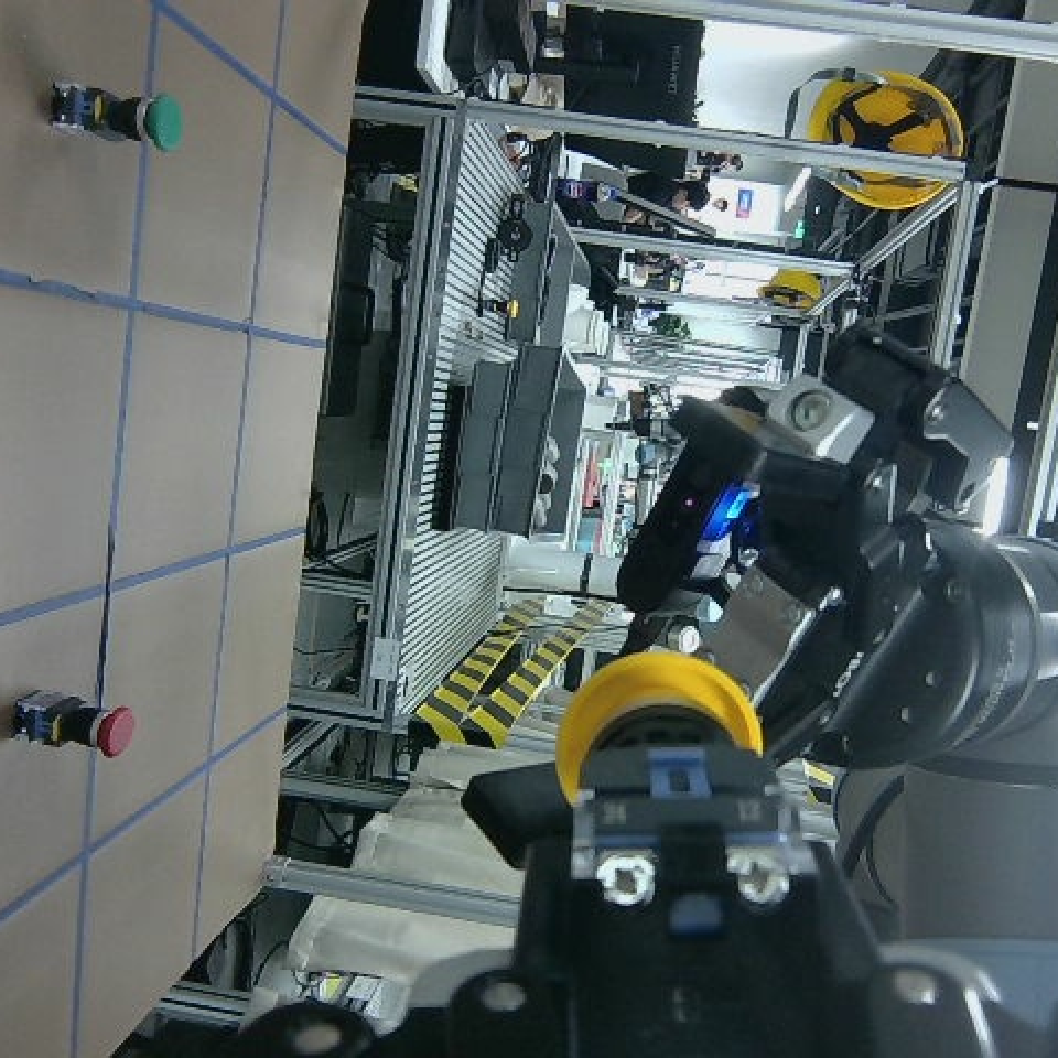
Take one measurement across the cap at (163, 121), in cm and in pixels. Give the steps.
Actual size ≈ 3.6 cm
Endpoints: (163, 95), (163, 150)
Size in the image = 150 - 95 = 55 px
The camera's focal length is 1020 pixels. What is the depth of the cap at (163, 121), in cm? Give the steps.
Depth = focal length · actual size / size in the image = 1020 · 3.6 / 55 = 66.8 cm
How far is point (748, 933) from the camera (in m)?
0.122
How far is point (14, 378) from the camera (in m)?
0.708
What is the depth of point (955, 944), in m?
0.374
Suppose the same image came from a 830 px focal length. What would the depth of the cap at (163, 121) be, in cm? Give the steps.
Depth = focal length · actual size / size in the image = 830 · 3.6 / 55 = 54.3 cm
